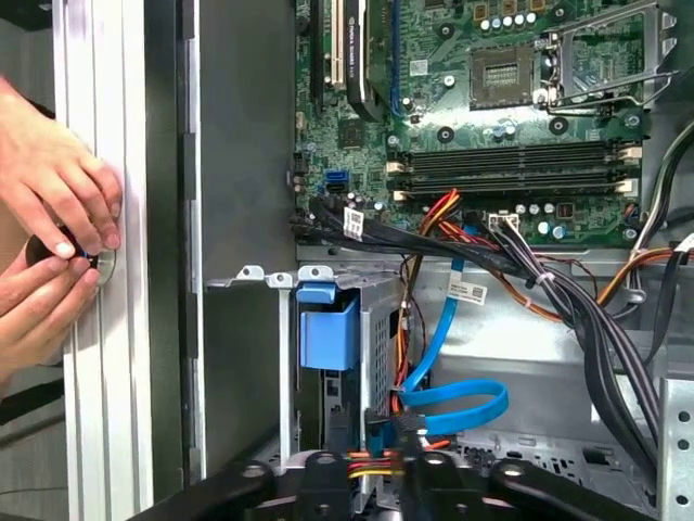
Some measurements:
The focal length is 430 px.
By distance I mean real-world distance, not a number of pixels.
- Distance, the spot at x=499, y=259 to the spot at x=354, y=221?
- 88 millimeters
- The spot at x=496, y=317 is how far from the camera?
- 322 millimeters
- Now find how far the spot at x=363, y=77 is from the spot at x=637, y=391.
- 221 millimeters
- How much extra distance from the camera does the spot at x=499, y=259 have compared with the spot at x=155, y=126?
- 48 millimeters
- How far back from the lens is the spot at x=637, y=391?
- 198 millimeters
